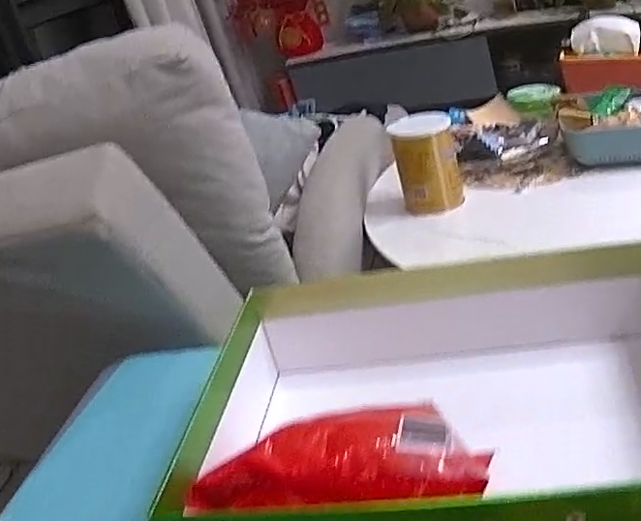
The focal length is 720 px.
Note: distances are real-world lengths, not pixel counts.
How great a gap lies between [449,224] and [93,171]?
0.518 meters

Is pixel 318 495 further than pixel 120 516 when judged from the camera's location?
No

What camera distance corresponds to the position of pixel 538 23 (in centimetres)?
217.4

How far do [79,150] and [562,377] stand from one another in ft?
1.331

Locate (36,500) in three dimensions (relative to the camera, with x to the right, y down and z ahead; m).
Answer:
(-0.185, 0.155, 0.426)

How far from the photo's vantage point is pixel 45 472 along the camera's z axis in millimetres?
454

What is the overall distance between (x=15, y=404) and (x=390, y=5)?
1.968 metres

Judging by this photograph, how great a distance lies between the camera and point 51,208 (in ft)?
1.614

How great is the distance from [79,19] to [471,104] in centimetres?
130.6

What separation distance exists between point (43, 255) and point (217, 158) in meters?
0.180

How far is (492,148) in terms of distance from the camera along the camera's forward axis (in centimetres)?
103.6

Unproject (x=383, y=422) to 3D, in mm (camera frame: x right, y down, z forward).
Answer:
(28, 68, 302)

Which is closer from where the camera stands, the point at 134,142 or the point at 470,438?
the point at 470,438

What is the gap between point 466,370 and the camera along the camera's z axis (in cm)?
45.5

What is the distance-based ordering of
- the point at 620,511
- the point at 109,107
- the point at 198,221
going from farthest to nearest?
the point at 198,221, the point at 109,107, the point at 620,511

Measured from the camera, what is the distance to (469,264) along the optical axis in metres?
0.441

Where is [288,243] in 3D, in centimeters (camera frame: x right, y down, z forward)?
(-3.9, -2.1, 87.2)

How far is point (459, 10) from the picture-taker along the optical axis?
2.280 metres

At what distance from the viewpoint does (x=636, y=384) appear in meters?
0.401

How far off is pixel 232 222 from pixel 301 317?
0.204 meters

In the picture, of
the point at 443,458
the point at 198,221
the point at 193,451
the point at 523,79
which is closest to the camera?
the point at 443,458

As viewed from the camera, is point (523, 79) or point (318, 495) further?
point (523, 79)

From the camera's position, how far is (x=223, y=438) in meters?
0.384
